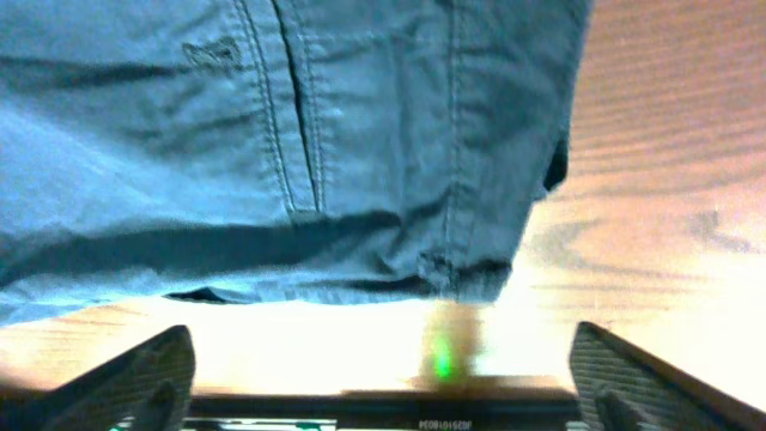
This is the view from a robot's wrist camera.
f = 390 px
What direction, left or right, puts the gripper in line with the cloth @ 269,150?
left

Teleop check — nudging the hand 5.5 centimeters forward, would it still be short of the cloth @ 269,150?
yes

